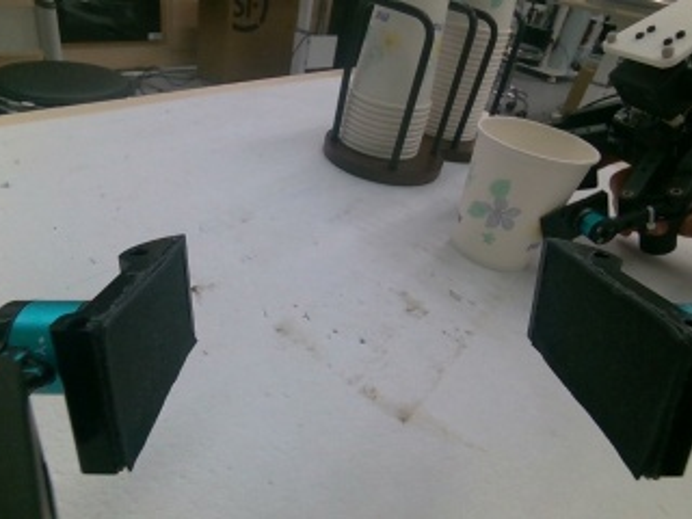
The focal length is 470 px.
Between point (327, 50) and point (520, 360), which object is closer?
point (520, 360)

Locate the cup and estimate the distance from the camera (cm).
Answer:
(509, 195), 28.4 cm

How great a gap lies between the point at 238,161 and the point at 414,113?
145mm

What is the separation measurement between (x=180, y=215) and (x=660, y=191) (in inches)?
11.29

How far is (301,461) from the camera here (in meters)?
0.171

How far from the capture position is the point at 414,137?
1.298 feet

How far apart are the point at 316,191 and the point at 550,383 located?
0.670 ft

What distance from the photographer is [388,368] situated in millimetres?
218

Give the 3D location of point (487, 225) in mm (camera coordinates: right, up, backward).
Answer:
(88, 21, -299)

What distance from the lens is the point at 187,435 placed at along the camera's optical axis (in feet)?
0.557

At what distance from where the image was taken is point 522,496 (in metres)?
0.179

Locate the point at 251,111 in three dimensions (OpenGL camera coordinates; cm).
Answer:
(-9.6, 15.1, -47.2)

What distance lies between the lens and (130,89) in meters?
1.105

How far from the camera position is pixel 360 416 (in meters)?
0.193

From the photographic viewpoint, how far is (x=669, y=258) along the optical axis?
37.5 cm

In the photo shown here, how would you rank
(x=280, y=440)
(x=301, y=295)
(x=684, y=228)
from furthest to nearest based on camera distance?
(x=684, y=228), (x=301, y=295), (x=280, y=440)

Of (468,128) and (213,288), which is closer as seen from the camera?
(213,288)

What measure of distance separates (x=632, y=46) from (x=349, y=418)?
10.43 inches
